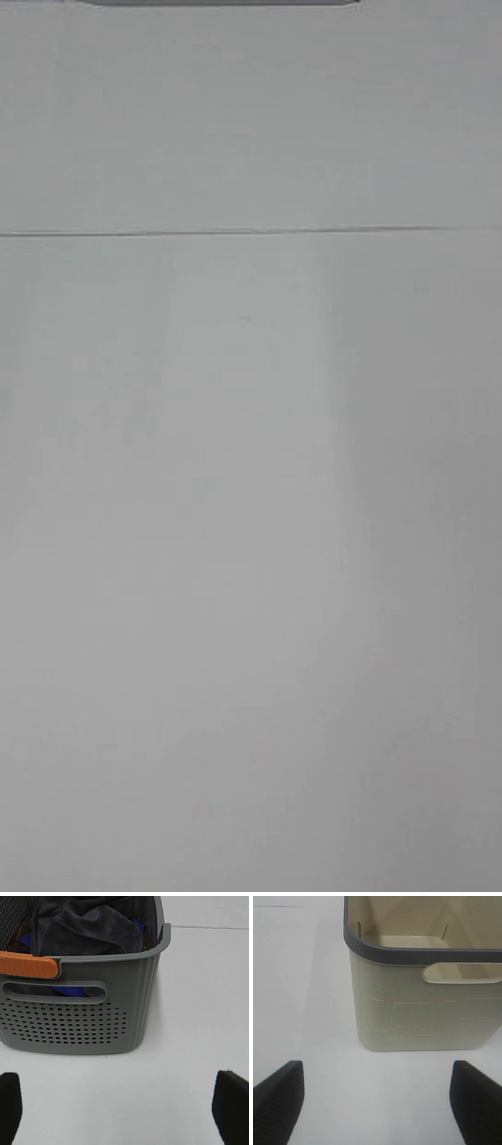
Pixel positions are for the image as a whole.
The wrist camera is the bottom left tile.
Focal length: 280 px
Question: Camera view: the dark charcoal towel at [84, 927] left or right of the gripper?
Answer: Left, that's it.

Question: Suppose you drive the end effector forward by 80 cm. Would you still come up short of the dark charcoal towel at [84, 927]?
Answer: no

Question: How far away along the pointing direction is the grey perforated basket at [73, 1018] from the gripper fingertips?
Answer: 238 mm or so.

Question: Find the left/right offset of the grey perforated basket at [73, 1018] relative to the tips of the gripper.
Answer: It comes to 53 mm to the left.

